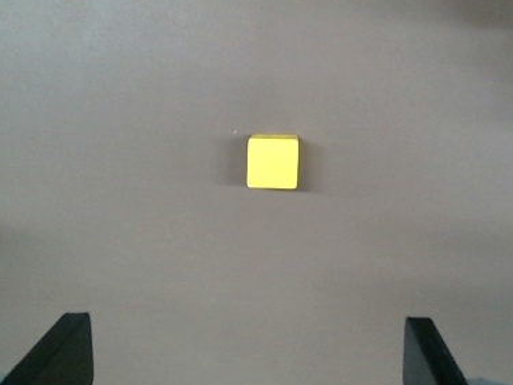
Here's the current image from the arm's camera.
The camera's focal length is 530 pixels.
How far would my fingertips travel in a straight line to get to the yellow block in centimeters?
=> 36.6 cm
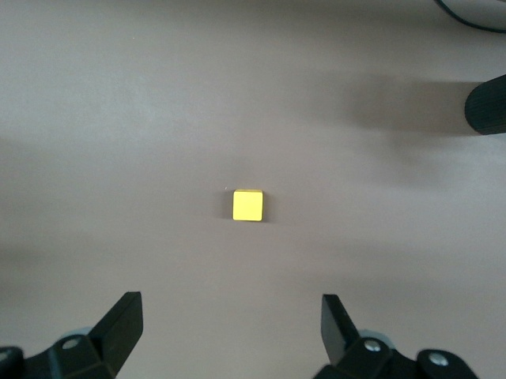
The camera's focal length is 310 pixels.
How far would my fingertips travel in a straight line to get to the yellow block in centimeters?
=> 36.6 cm
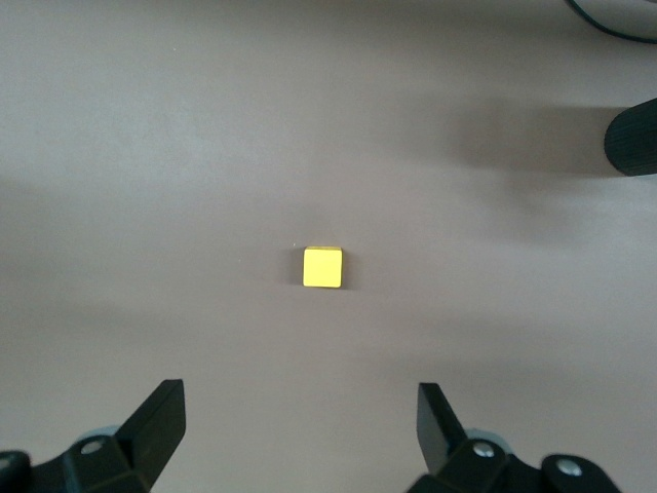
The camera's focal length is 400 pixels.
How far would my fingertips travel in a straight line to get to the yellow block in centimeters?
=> 36.6 cm
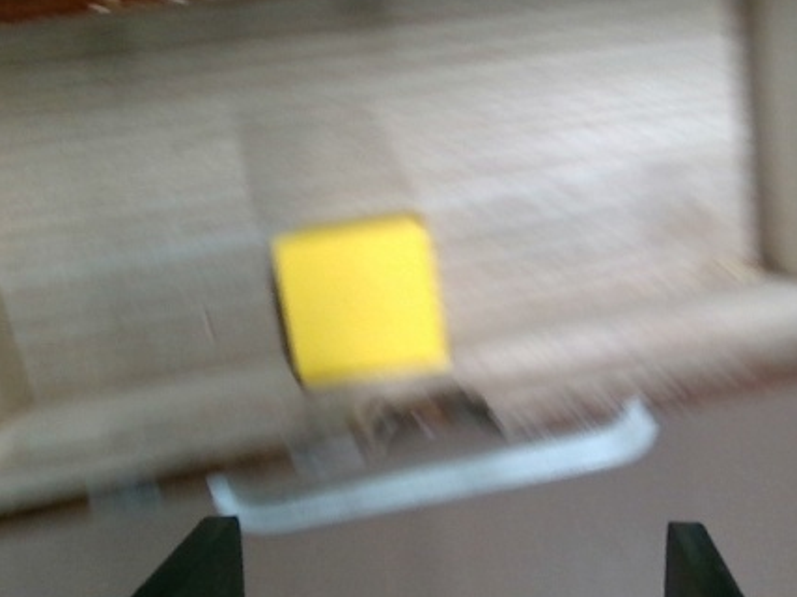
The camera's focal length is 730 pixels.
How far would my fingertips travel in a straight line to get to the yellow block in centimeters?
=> 10.7 cm
